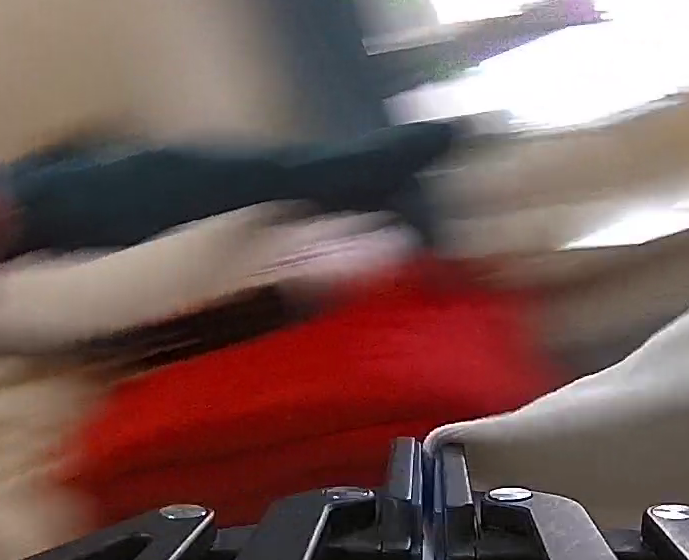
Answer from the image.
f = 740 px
Say the depth of the spot at pixel (217, 199).
A) 0.55 meters
B) 3.01 meters
C) 1.71 meters
D) 0.97 meters
D) 0.97 meters
Say the depth of the spot at pixel (393, 412).
A) 1.49 meters
B) 0.70 meters
B) 0.70 meters
Say the depth of the spot at pixel (604, 306).
A) 1.68 meters
B) 2.54 meters
C) 1.11 meters
C) 1.11 meters
Say the depth of the spot at pixel (625, 420).
A) 0.37 meters
B) 0.15 meters
C) 0.24 meters
B) 0.15 meters
Say the depth of the spot at pixel (106, 154).
A) 1.06 meters
B) 1.89 meters
A) 1.06 meters
Say the depth of the spot at pixel (519, 24).
A) 1.83 meters
B) 1.30 meters
A) 1.83 meters
Tell me the distance between the camera and the spot at pixel (554, 191).
A) 2.11 meters
B) 1.18 meters
B) 1.18 meters
